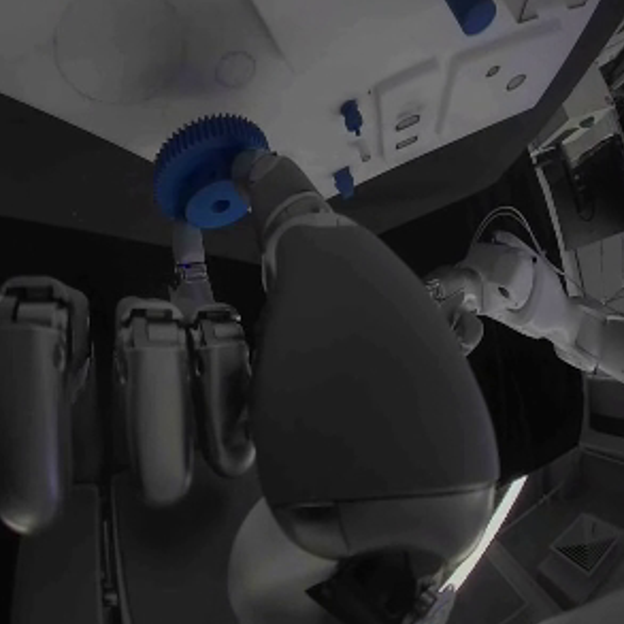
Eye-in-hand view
How far away does pixel column 124, row 194 sit from the point where this was shot, in centimeters?
Answer: 19.6 centimetres
How far away does pixel column 350, row 158 sit from the point where this was shot, in centimeters?
Answer: 28.6 centimetres
How far away does pixel column 228, row 33 sit from the point where this was shot, in centimeters?
Answer: 10.7 centimetres
How far away does pixel column 341, row 81 sit from the point where this was shot, in centimeters?
Answer: 17.2 centimetres
How far away does pixel column 337, row 62 sit from the point where this was shot, in centimeters?
Answer: 15.3 centimetres
How far away does pixel column 399, row 90 sit from the point where this was shot, in centimeters?
Answer: 18.7 centimetres
What is the distance between pixel column 337, row 62 and pixel column 422, row 41, measured point to point, in centimeters?
Answer: 6.3 centimetres
